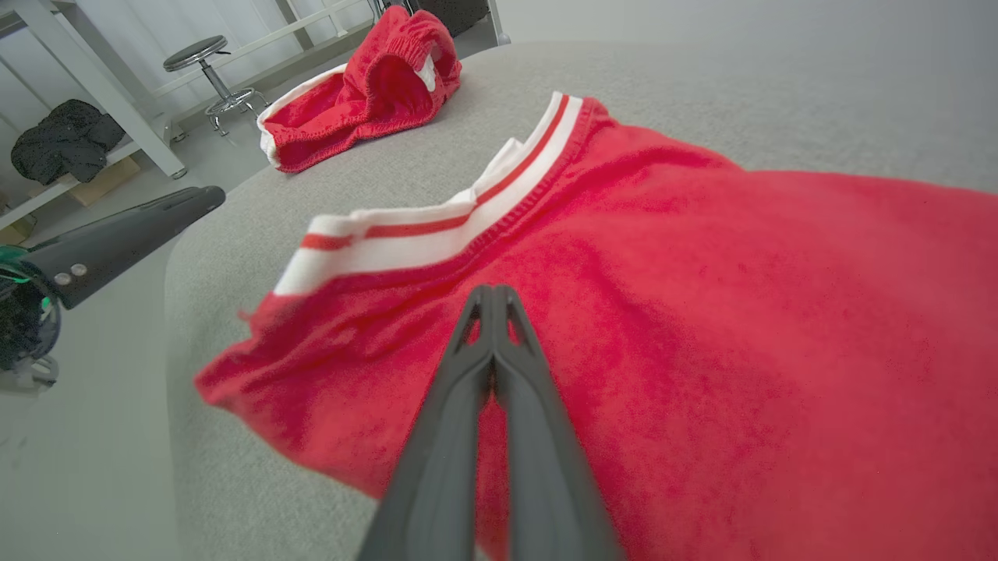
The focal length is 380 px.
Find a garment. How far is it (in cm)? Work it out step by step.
Position in the image: (379, 96)
Edges: (280, 170), (447, 33)
Span in pixels = sqrt((447 - 280)^2 + (170 - 33)^2) = 216 px
Real span ≈ 18.5 cm
Depth = focal length * real span / span in pixels = 380 * 18.5 / 216 = 32.5 cm
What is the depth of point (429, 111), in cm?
32.6
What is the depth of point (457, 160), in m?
0.264
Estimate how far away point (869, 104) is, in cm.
19.4
